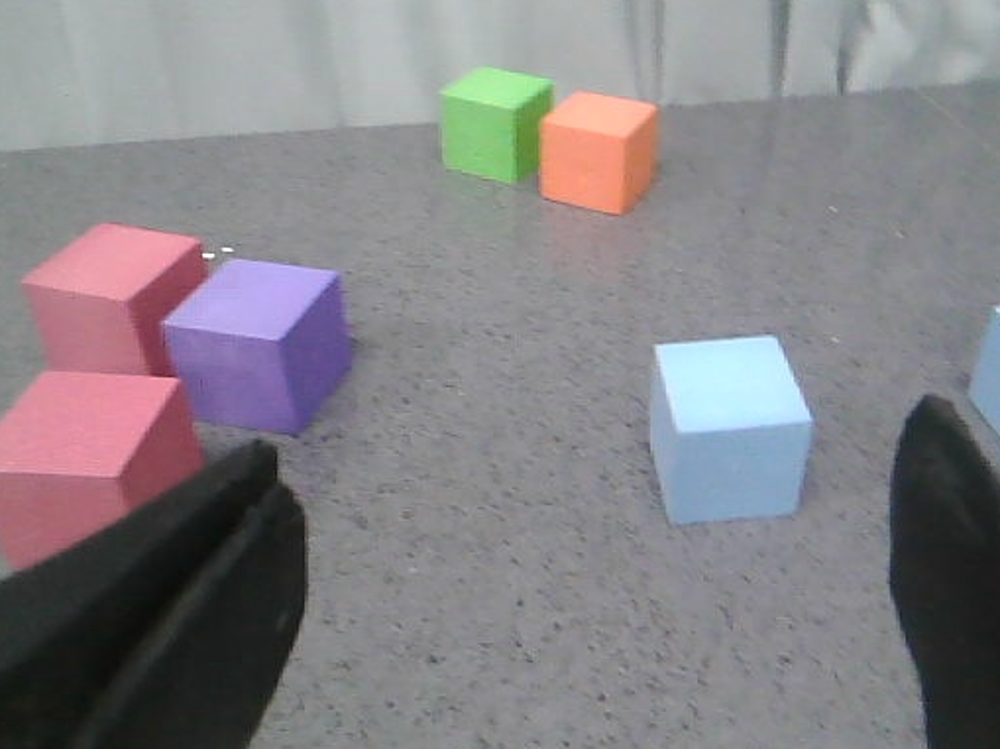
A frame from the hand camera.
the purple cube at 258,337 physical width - 9 centimetres
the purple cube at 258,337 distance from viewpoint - 44 centimetres
